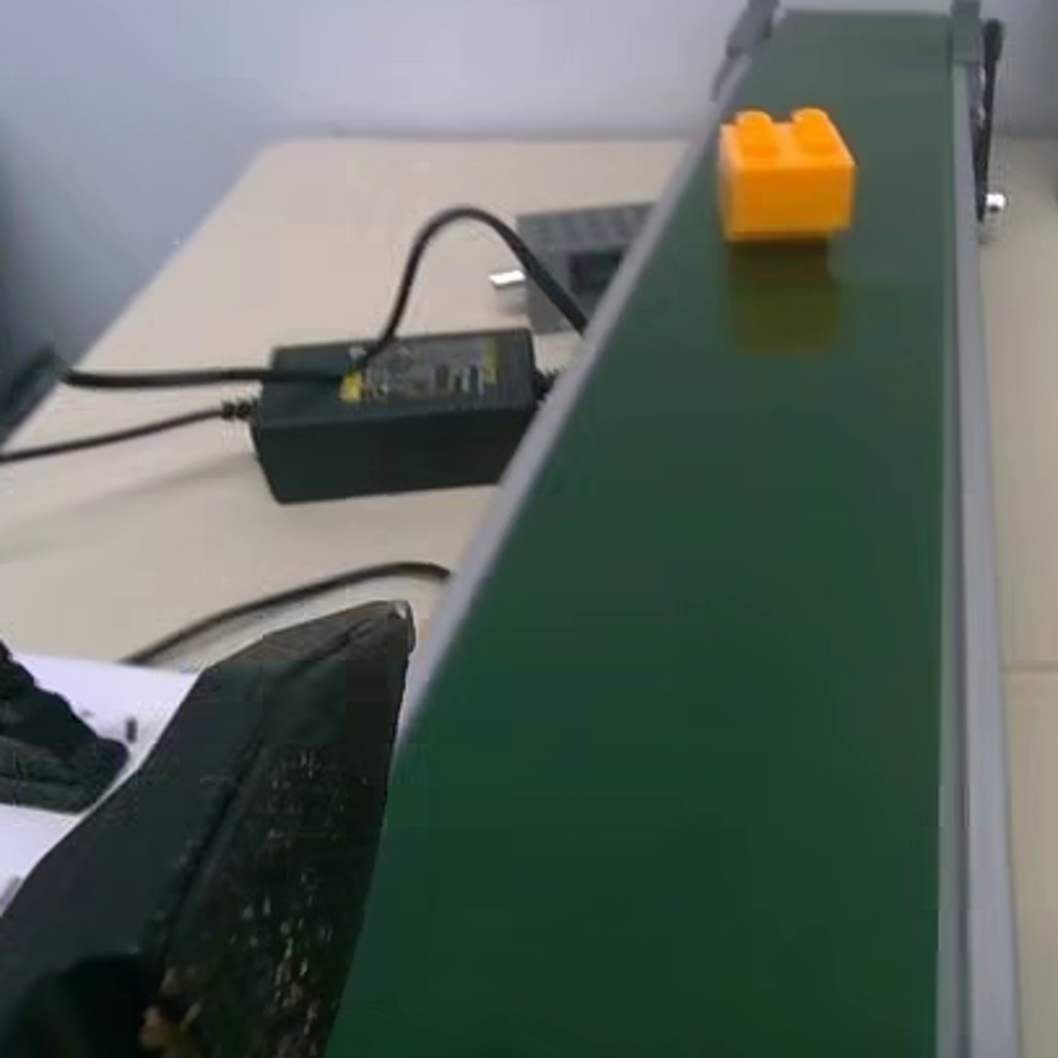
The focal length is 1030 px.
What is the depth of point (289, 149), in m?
0.620
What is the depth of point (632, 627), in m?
0.183
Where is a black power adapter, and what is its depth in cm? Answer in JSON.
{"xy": [438, 412], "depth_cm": 33.5}
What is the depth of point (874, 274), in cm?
29.0
